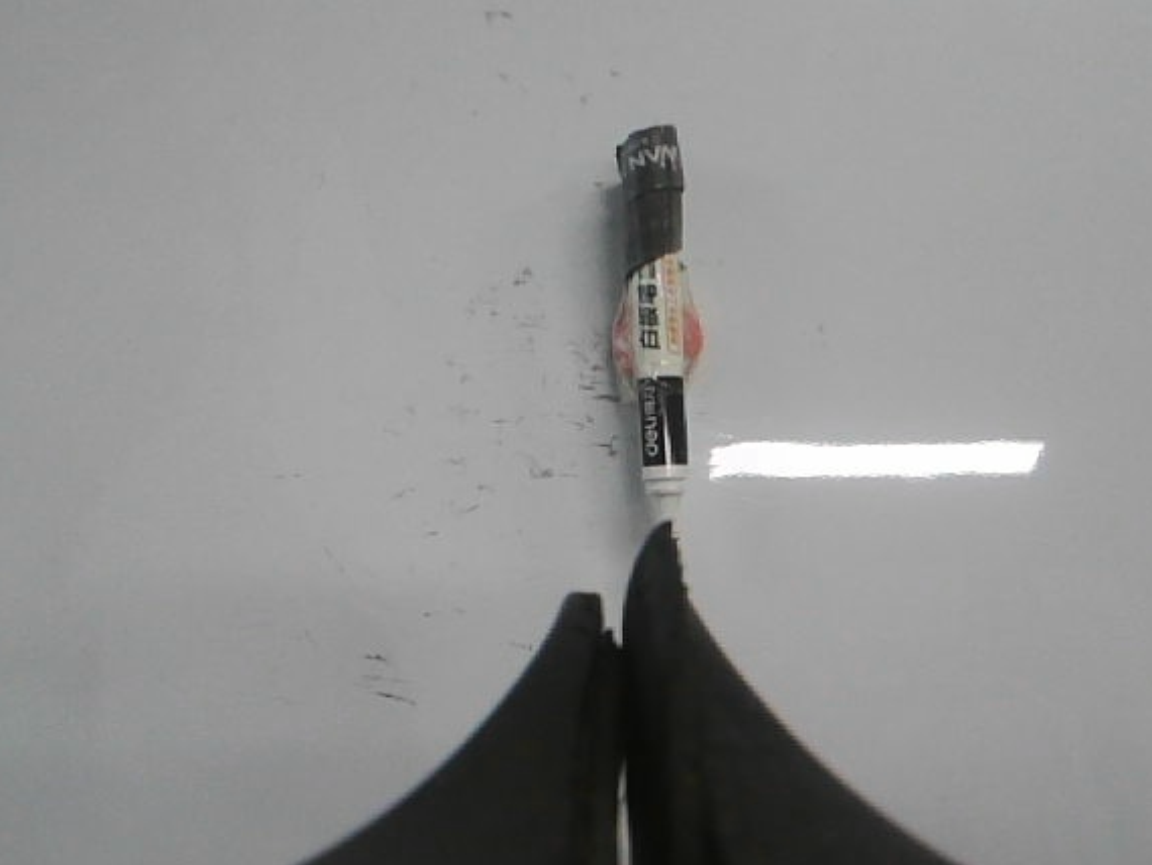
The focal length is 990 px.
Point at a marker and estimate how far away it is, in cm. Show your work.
Location: (657, 328)
Edge pixels: (617, 322), (698, 322)
Span in the image = 698 - 617 = 81 px
True span ≈ 2.6 cm
Depth = focal length × true span / span in the image = 990 × 2.6 / 81 = 31.8 cm
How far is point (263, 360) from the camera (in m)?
0.33
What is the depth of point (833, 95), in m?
0.34
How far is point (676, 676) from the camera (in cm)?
9.8
